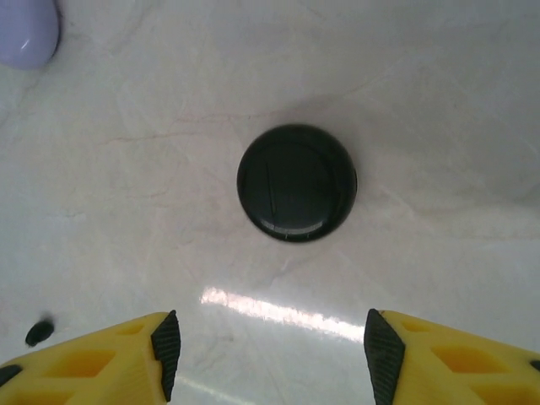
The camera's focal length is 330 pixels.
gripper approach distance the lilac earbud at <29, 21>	120 mm
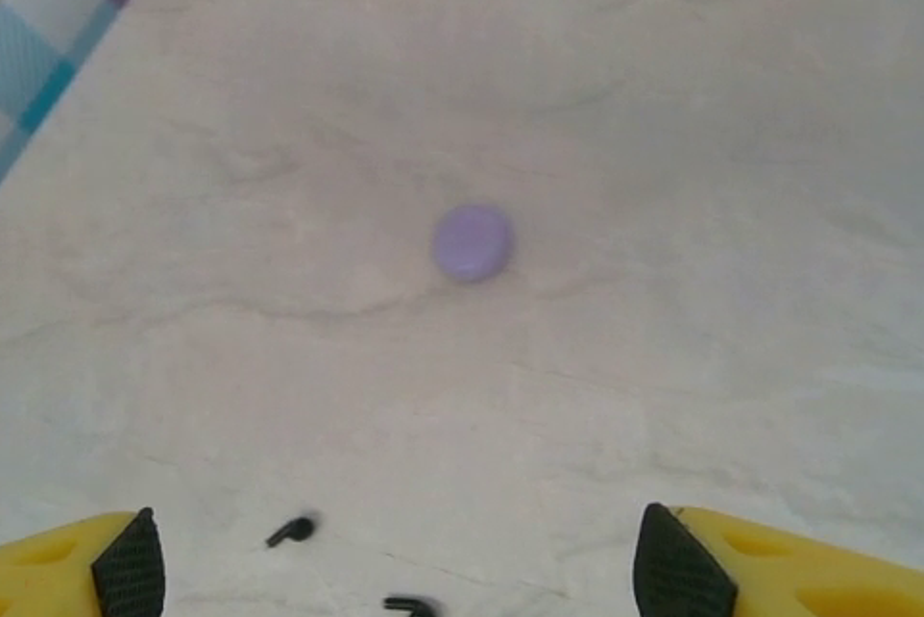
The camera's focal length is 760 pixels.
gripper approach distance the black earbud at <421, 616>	201 mm
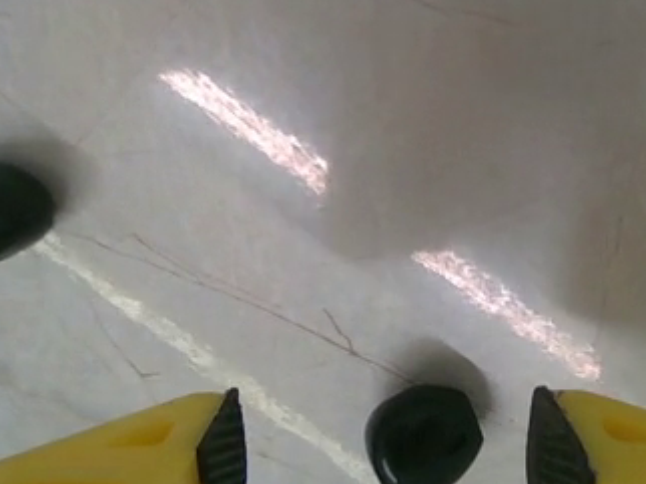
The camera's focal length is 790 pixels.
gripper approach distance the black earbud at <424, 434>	12 mm
